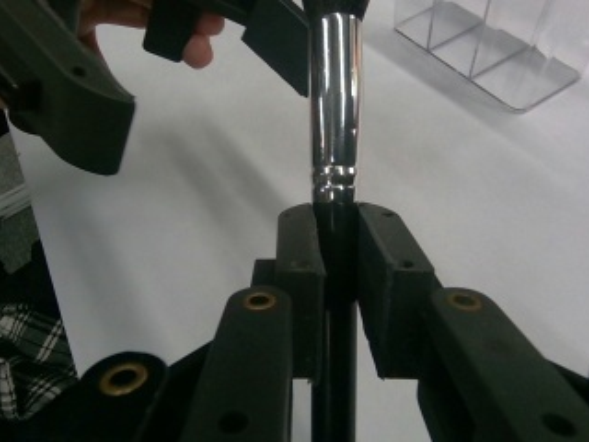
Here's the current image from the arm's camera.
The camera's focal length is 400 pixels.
deeper object, the point at column 573, row 315 vs the chrome ferrule near column 334, row 102: the point at column 573, row 315
the point at column 536, row 23 z-depth: 205 mm
front-most of the point at column 321, row 172, the point at column 0, row 140: the point at column 321, row 172
